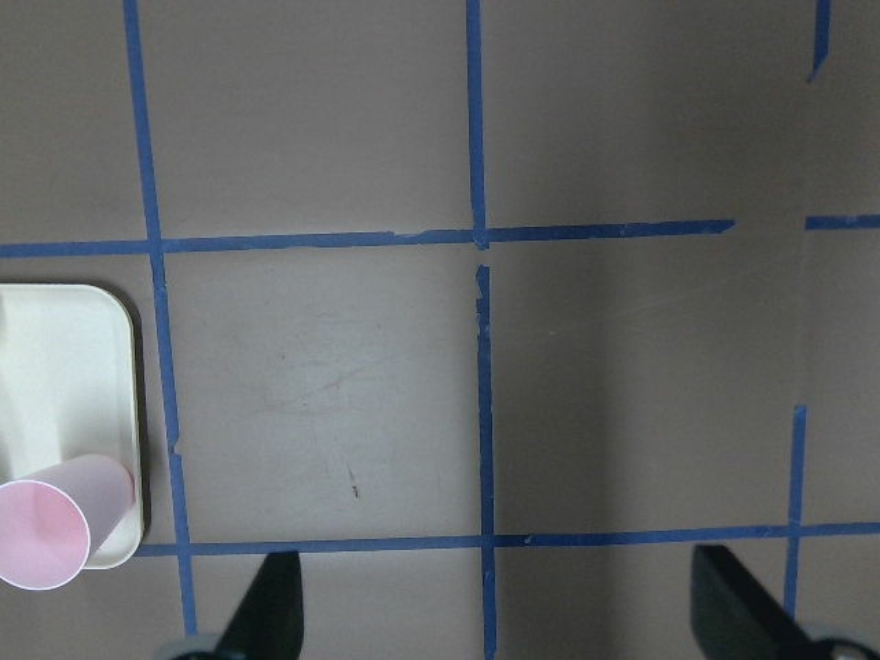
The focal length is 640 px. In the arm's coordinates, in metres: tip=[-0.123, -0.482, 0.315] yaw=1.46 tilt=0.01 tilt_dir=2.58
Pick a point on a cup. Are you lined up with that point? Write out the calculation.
Cup: at (41, 536)
Where the gripper would land: (462, 361)
Error right in the picture ≈ -0.309 m
Error up in the picture ≈ -0.114 m
Picture right, in the arm's axes = (cos(yaw), sin(yaw)) = (cos(1.46), sin(1.46)) = (0.111, 0.994)
Picture up, in the arm's axes = (-sin(yaw), cos(yaw)) = (-0.994, 0.111)
Move = error right × picture right + error up × picture up = -0.309 × (0.111, 0.994) + (-0.114) × (-0.994, 0.111) = (0.079, -0.320) m
Goal = tip + move = (-0.123, -0.482) + (0.079, -0.320) = (-0.044, -0.802) m
Length of the move = √(0.079² + (-0.320)²) = 0.330 m
Lined up (within 0.02 m)? 0.330 ≥ 0.02, so no
